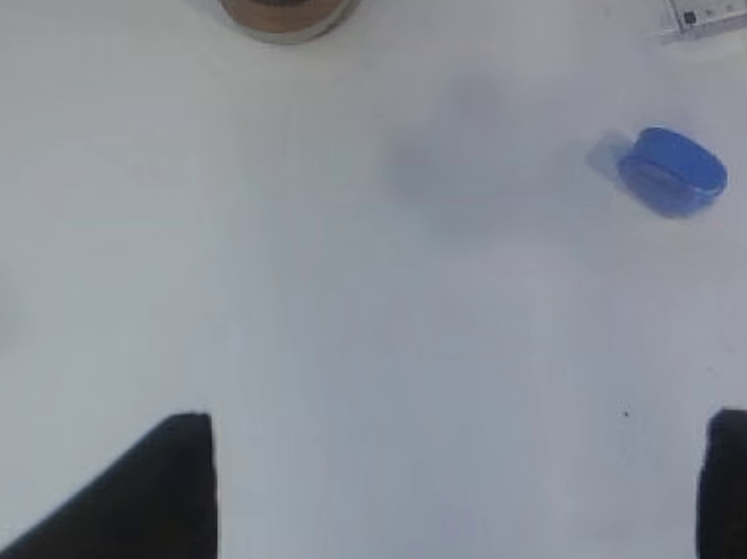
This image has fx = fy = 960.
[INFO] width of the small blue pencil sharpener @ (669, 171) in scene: 1.4 inches.
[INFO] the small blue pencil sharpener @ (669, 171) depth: 14.8 inches.
